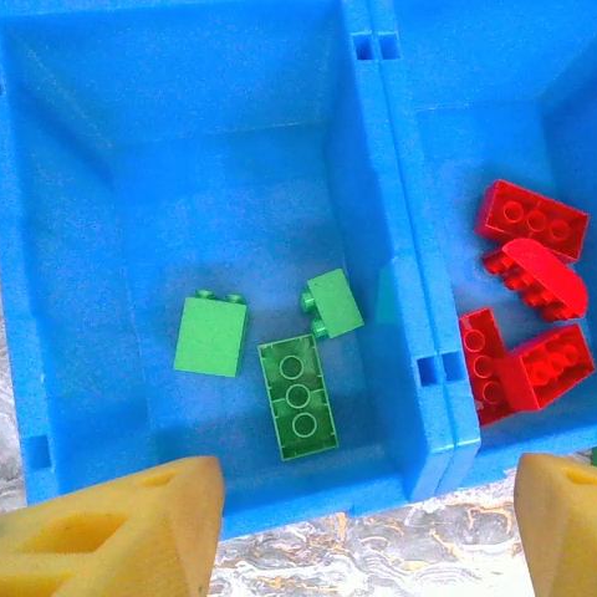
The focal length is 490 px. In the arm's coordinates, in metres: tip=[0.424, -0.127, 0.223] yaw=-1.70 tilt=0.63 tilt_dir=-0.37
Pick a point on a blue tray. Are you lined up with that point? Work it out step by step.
Blue tray: pixel (178, 148)
Where the gripper would land if it went straight down: (314, 415)
Gap right in the image ≈ -0.082 m
Gap up in the image ≈ 0.156 m
Image right, in the arm's axes = (cos(yaw), sin(yaw)) = (cos(-1.70), sin(-1.70)) = (-0.129, -0.992)
Image up, in the arm's axes = (-sin(yaw), cos(yaw)) = (0.992, -0.129)
Move = gap right × image right + gap up × image up = -0.082 × (-0.129, -0.992) + 0.156 × (0.992, -0.129) = (0.165, 0.061) m
Goal = tip + move = (0.424, -0.127) + (0.165, 0.061) = (0.589, -0.066) m
Distance to move = √(0.165² + 0.061²) = 0.176 m
Lined up (within 0.02 m)? 0.176 ≥ 0.02, so no
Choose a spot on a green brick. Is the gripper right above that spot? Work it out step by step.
Green brick: pixel (327, 297)
Where the gripper would land if it went straight down: (314, 415)
Gap right in the image ≈ 0.005 m
Gap up in the image ≈ 0.060 m
Image right, in the arm's axes = (cos(yaw), sin(yaw)) = (cos(-1.70), sin(-1.70)) = (-0.129, -0.992)
Image up, in the arm's axes = (-sin(yaw), cos(yaw)) = (0.992, -0.129)
Move = gap right × image right + gap up × image up = 0.005 × (-0.129, -0.992) + 0.060 × (0.992, -0.129) = (0.059, -0.013) m
Goal = tip + move = (0.424, -0.127) + (0.059, -0.013) = (0.483, -0.140) m
Distance to move = √(0.059² + (-0.013)²) = 0.060 m
Lined up (within 0.02 m)? 0.060 ≥ 0.02, so no
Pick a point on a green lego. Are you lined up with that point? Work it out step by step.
Green lego: pixel (289, 361)
Where the gripper would land if it went straight down: (314, 415)
Gap right in the image ≈ -0.014 m
Gap up in the image ≈ 0.029 m
Image right, in the arm's axes = (cos(yaw), sin(yaw)) = (cos(-1.70), sin(-1.70)) = (-0.129, -0.992)
Image up, in the arm's axes = (-sin(yaw), cos(yaw)) = (0.992, -0.129)
Move = gap right × image right + gap up × image up = -0.014 × (-0.129, -0.992) + 0.029 × (0.992, -0.129) = (0.031, 0.010) m
Goal = tip + move = (0.424, -0.127) + (0.031, 0.010) = (0.455, -0.117) m
Distance to move = √(0.031² + 0.010²) = 0.033 m
Lined up (within 0.02 m)? 0.033 ≥ 0.02, so no
